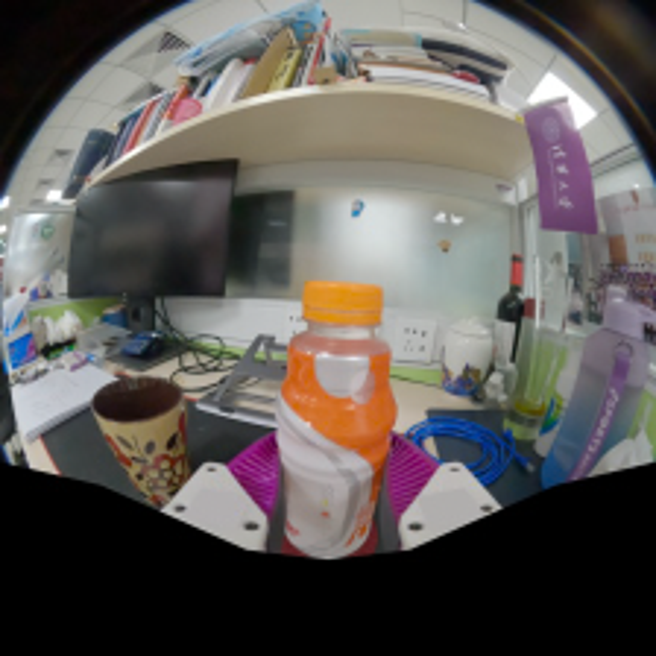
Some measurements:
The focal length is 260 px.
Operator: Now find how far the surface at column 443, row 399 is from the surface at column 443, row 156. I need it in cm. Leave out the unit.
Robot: 47.4
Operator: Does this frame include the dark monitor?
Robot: Yes.
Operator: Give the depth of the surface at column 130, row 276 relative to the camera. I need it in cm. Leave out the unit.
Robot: 46.6
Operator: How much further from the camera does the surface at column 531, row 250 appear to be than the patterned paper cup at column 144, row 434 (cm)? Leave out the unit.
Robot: 26.5
